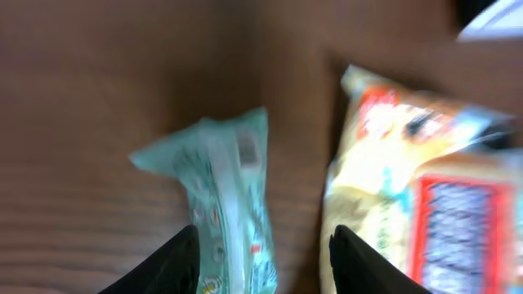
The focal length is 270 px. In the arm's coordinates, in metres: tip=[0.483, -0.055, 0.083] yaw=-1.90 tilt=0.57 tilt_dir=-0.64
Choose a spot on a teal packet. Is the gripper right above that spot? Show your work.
Teal packet: at (233, 196)
Spot straight below the gripper: (243, 217)
Error right in the image ≈ -0.006 m
Error up in the image ≈ 0.012 m
Image right, in the arm's axes = (cos(yaw), sin(yaw)) = (cos(-1.90), sin(-1.90)) = (-0.323, -0.946)
Image up, in the arm's axes = (-sin(yaw), cos(yaw)) = (0.946, -0.323)
Move = error right × image right + error up × image up = -0.006 × (-0.323, -0.946) + 0.012 × (0.946, -0.323) = (0.013, 0.002) m
Goal = tip + move = (0.483, -0.055) + (0.013, 0.002) = (0.496, -0.053) m
Distance to move = √(0.013² + 0.002²) = 0.013 m
Lined up (within 0.02 m)? 0.013 < 0.02, so yes
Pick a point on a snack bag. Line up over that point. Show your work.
Snack bag: at (417, 188)
Spot straight below the gripper: (243, 217)
Error right in the image ≈ 0.104 m
Error up in the image ≈ 0.017 m
Image right, in the arm's axes = (cos(yaw), sin(yaw)) = (cos(-1.90), sin(-1.90)) = (-0.323, -0.946)
Image up, in the arm's axes = (-sin(yaw), cos(yaw)) = (0.946, -0.323)
Move = error right × image right + error up × image up = 0.104 × (-0.323, -0.946) + 0.017 × (0.946, -0.323) = (-0.018, -0.104) m
Goal = tip + move = (0.483, -0.055) + (-0.018, -0.104) = (0.465, -0.159) m
Distance to move = √((-0.018)² + (-0.104)²) = 0.106 m
Already lined up (within 0.02 m)? 0.106 ≥ 0.02, so no
